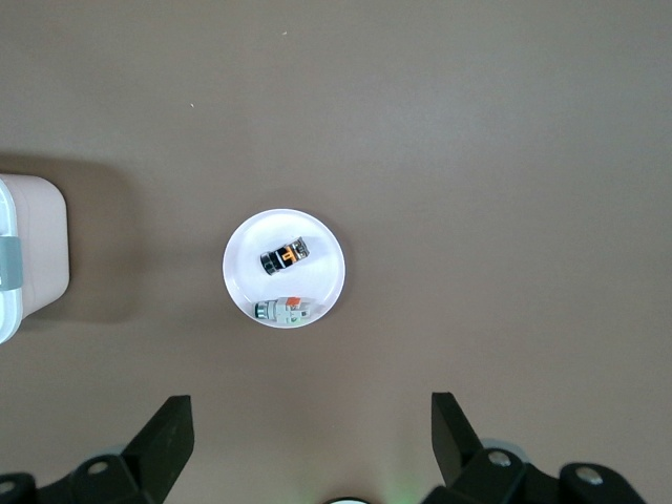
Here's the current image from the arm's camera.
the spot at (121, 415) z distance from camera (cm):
69.1
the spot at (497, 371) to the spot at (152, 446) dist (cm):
62.7
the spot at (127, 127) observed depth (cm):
60.1
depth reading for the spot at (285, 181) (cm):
60.6
